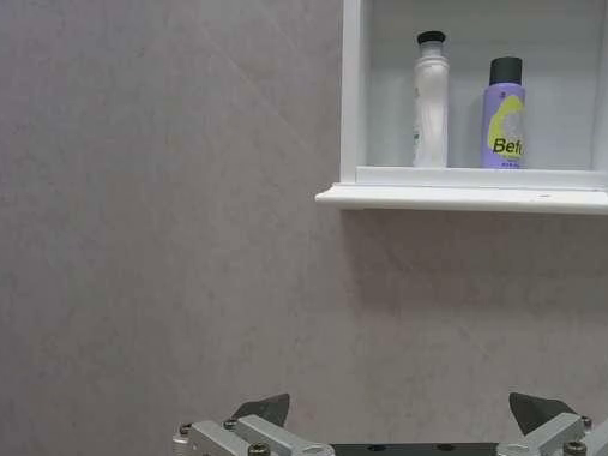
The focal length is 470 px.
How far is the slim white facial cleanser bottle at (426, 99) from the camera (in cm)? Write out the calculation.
True span ≈ 3.5 cm
Edge pixels: (415, 99), (448, 99)
Span in the image = 448 - 415 = 33 px
Distance = focal length × true span / span in the image = 470 × 3.5 / 33 = 49.8 cm
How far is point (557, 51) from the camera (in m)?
0.548
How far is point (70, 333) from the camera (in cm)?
67.4
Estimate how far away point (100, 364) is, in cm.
67.5
